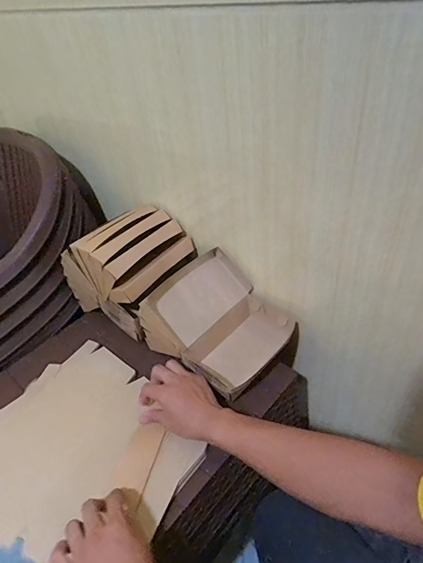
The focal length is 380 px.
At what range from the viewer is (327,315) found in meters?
0.649

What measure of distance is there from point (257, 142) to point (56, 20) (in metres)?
0.484

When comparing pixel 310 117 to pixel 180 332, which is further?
pixel 180 332

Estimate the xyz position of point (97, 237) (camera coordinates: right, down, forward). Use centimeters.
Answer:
(-20.8, -8.1, 70.0)

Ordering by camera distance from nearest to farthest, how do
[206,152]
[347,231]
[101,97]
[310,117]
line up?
[310,117] < [347,231] < [206,152] < [101,97]

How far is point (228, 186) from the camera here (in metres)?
0.631

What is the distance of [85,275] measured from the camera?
2.395ft

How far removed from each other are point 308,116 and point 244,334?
1.316ft

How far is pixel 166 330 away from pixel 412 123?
44.8 cm

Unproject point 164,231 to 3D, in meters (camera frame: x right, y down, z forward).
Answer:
(-0.093, -0.098, 0.753)

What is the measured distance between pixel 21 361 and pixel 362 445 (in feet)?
2.133

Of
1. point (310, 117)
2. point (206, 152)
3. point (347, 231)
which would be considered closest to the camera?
point (310, 117)

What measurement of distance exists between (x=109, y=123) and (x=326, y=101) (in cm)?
47.2

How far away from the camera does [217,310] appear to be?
0.720 metres

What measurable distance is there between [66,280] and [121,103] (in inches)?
14.93

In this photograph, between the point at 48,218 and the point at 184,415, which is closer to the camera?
the point at 184,415

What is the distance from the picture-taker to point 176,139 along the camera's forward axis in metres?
0.653

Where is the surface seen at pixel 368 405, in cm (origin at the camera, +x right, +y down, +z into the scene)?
(28.7, 22.7, 70.4)

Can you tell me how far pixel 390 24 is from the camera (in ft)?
1.157

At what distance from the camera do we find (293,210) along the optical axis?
573 mm

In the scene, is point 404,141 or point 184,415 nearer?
point 404,141

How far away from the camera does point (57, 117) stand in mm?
884

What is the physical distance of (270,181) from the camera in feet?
1.871
